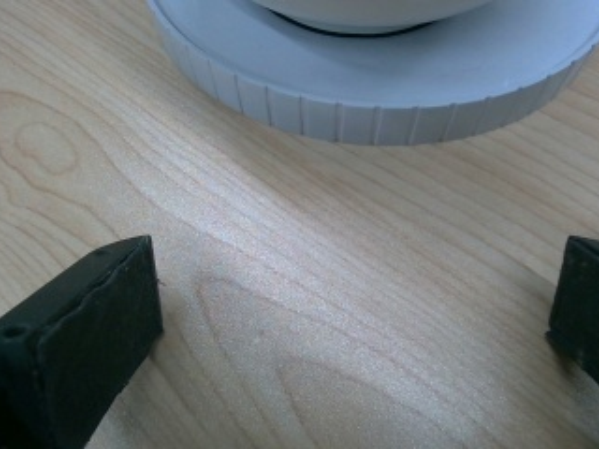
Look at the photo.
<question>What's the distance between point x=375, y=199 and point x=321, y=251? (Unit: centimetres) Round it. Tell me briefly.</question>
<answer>About 2 cm.</answer>
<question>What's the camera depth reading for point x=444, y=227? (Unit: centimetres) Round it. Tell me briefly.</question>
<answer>Its depth is about 10 cm.</answer>
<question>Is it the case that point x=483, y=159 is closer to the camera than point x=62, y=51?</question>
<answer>Yes.</answer>
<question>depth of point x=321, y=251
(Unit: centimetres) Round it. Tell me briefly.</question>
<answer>I'd say 10 cm.</answer>
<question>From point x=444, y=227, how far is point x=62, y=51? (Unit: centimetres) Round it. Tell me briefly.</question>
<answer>About 14 cm.</answer>
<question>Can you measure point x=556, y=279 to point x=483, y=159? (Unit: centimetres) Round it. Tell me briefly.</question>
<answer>My estimate is 4 cm.</answer>
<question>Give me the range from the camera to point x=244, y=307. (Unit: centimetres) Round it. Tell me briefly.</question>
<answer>I'd say 10 cm.</answer>
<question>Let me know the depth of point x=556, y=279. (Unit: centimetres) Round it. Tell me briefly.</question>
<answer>The camera is 10 cm from point x=556, y=279.</answer>
